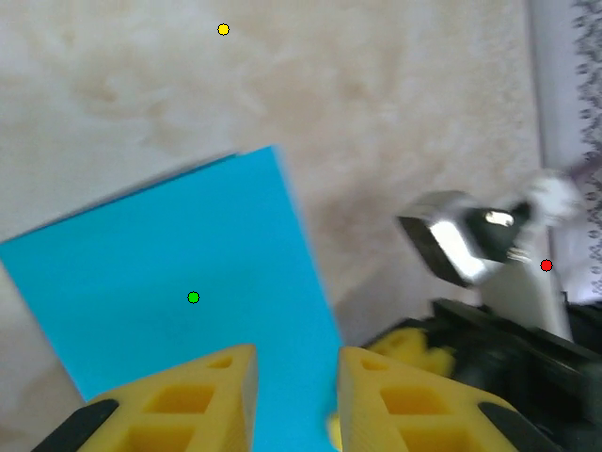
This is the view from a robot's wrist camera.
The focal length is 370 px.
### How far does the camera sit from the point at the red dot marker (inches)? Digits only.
6.3

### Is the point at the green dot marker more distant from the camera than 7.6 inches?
No

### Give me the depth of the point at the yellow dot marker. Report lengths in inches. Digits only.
6.5

